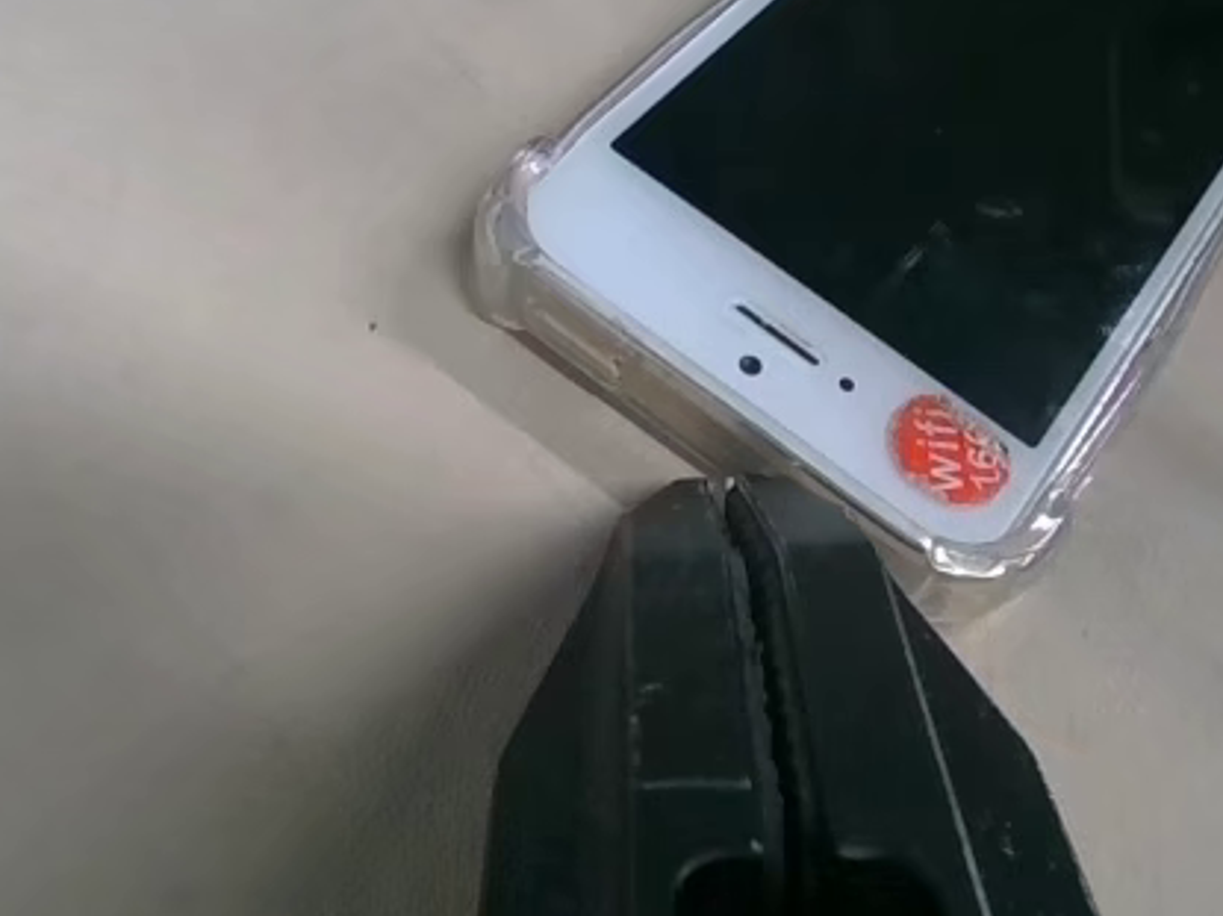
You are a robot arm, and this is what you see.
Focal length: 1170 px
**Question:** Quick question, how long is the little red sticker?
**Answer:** 1.2 cm

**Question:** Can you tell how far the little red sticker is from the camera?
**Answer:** 10.5 cm

